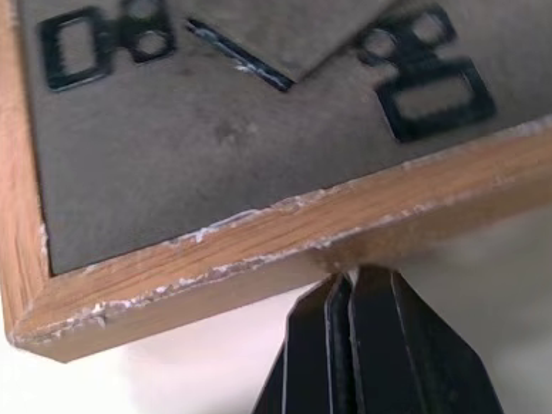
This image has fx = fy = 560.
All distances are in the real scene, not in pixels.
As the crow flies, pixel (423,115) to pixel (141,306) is 5.7cm.
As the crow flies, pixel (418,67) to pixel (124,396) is 9.1cm.
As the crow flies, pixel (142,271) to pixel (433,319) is 4.7cm.
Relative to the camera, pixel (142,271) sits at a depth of 9.4cm.
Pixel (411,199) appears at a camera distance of 8.9cm.
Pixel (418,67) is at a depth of 10.2cm.
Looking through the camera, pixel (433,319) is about 7.9cm away.
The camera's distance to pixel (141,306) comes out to 9.3cm.
